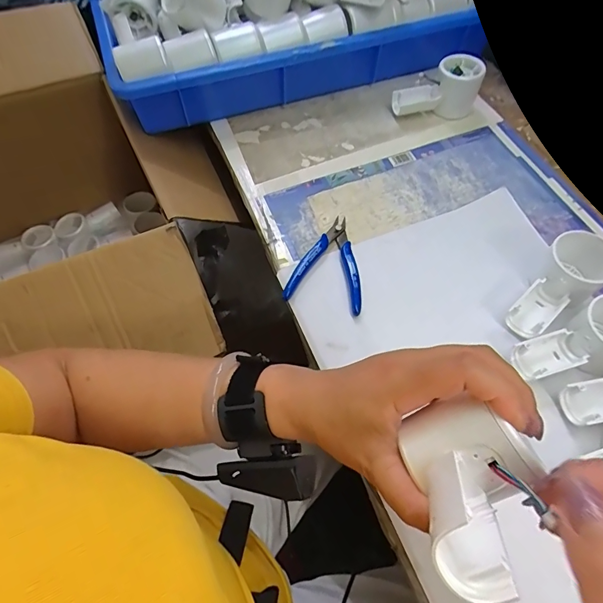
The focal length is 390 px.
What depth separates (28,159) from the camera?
2.408 feet

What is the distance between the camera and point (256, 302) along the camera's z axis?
0.865 m

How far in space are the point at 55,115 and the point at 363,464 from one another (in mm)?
719

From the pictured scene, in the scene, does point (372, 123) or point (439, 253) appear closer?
point (439, 253)

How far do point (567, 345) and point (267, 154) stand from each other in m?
0.402

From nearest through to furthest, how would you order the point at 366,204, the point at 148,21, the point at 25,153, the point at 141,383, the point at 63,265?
the point at 141,383 < the point at 63,265 < the point at 366,204 < the point at 148,21 < the point at 25,153

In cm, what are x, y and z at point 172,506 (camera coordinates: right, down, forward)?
(-7.5, 12.0, 23.0)

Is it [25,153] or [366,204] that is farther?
[25,153]

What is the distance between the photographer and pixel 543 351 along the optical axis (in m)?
0.372

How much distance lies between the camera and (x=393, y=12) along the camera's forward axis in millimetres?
523

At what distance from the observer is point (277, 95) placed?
0.547 metres

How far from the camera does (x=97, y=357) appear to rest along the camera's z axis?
0.312 metres

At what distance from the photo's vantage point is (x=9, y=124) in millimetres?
625

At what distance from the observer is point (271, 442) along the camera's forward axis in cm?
27.9

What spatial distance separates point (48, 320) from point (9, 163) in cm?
50.3

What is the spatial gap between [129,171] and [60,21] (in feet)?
1.049

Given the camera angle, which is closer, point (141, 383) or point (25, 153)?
point (141, 383)

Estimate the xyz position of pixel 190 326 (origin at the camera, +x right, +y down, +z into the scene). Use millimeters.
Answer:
(-125, 28, 441)

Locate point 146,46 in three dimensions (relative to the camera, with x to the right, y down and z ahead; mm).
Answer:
(-185, -304, 469)

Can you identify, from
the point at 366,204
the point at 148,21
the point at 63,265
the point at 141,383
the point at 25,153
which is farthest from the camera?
the point at 25,153

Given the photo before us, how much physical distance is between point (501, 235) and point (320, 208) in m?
0.206

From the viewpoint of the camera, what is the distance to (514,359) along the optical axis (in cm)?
36.5

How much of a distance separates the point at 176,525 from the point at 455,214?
1.375 feet
